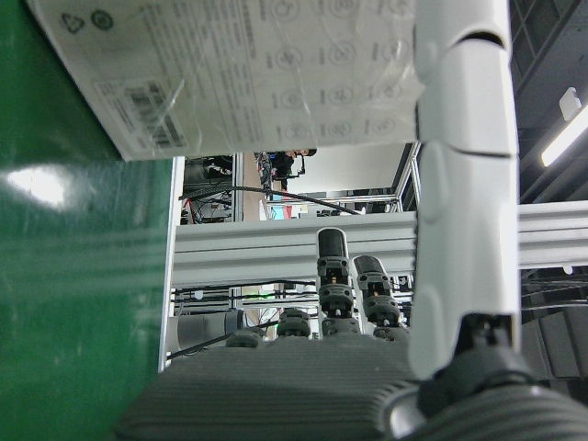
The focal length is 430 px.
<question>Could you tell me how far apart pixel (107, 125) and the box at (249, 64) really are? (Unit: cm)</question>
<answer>Just about 7.3 cm.</answer>
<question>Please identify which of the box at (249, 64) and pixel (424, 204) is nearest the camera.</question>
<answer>Pixel (424, 204) is nearer.</answer>
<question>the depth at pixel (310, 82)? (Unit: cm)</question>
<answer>Pixel (310, 82) sits about 17.7 cm away.</answer>
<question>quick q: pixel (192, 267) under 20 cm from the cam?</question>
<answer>Nope</answer>
